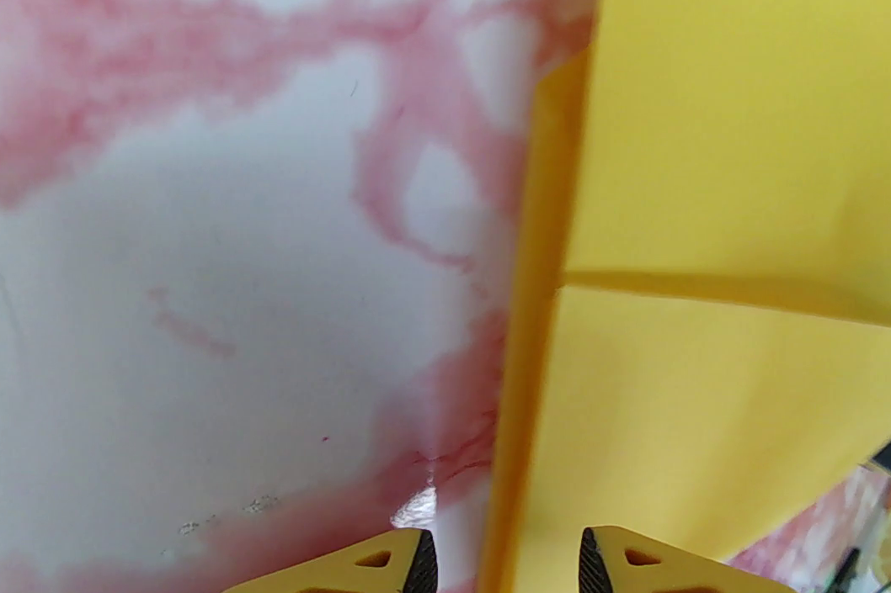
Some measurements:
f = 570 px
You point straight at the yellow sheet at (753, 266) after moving 6 centimetres right and 3 centimetres up.
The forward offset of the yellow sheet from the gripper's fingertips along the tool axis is 4 centimetres.
